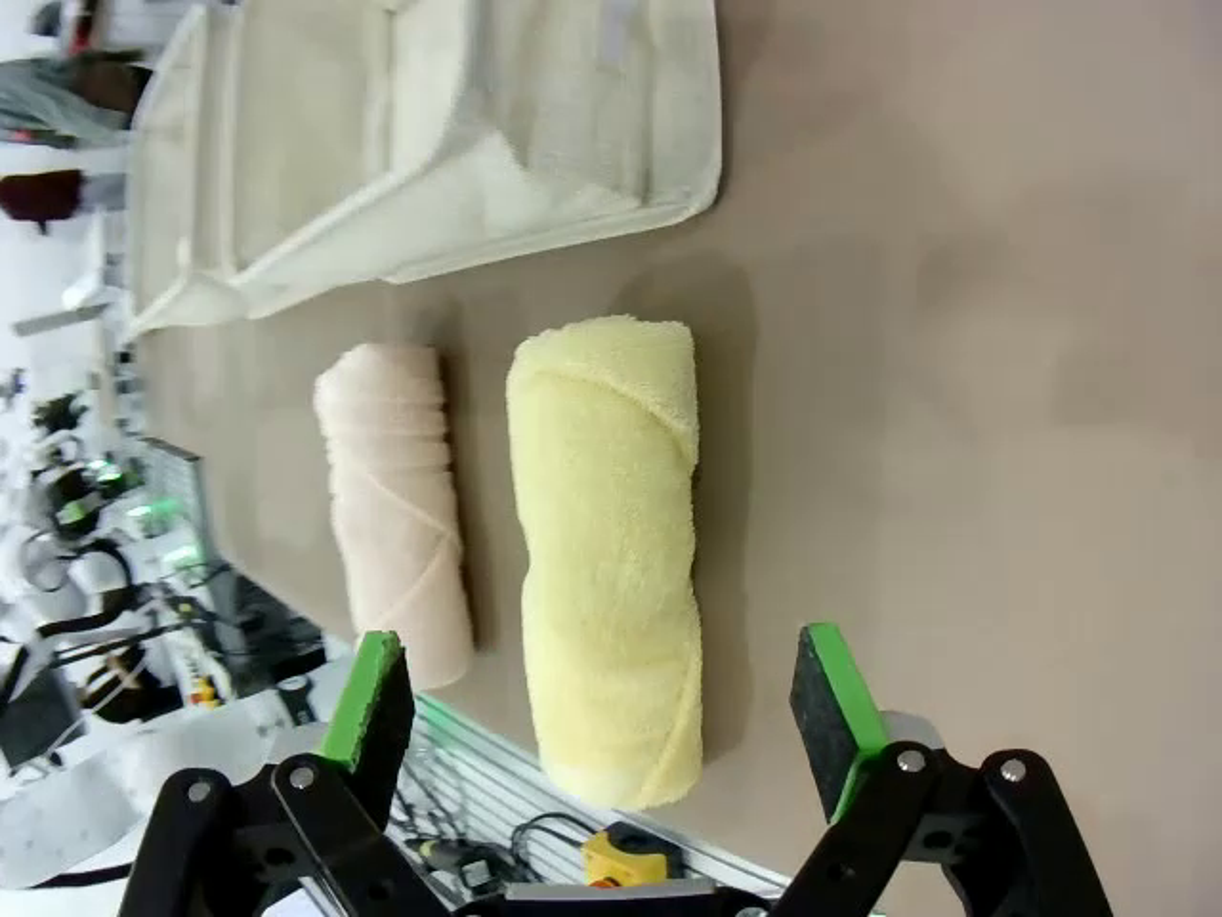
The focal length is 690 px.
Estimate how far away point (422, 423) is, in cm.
39.5
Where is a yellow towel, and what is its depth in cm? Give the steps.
Pixel: (608, 545)
Endpoints: (528, 564), (694, 561)
Apparent size = √((694 - 528)² + (564 - 561)²) = 166 px
Physical size ≈ 6.8 cm
Depth = focal length · physical size / apparent size = 690 · 6.8 / 166 = 28.3 cm
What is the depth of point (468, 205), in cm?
24.2
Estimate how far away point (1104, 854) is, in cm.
19.9
